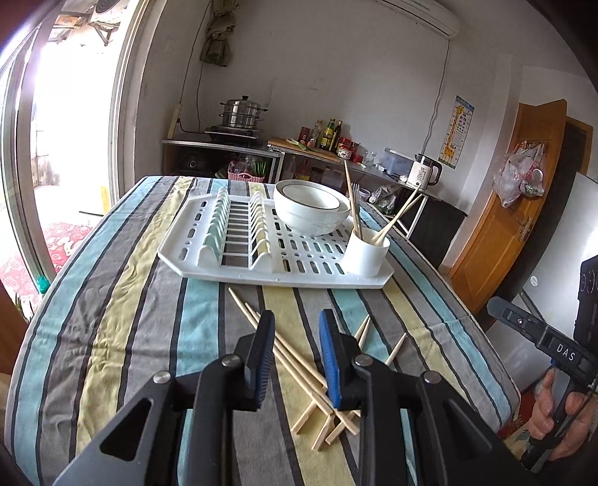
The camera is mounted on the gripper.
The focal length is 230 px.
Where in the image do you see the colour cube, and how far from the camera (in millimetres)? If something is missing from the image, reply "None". None
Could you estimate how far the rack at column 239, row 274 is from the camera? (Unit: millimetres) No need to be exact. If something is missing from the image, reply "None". 304
